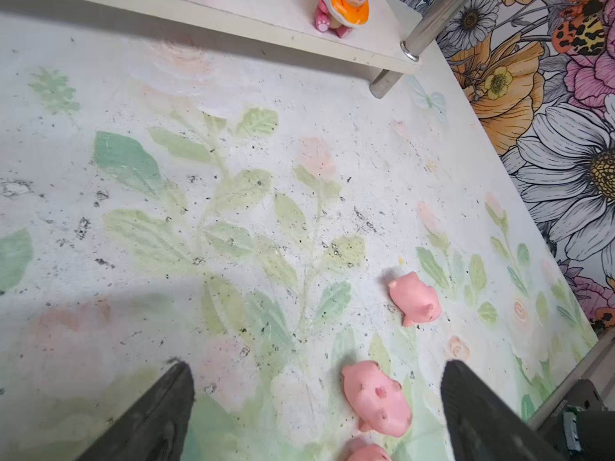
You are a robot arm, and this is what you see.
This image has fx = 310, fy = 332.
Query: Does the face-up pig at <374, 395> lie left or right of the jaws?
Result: right
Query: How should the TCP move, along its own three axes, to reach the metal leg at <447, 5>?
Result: right 144 mm, up 123 mm, forward 327 mm
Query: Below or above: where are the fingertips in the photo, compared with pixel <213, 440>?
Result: above
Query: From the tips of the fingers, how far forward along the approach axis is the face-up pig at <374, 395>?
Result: about 64 mm
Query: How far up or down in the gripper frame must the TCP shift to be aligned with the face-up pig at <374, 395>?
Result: down 103 mm
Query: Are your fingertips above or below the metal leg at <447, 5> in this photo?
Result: below
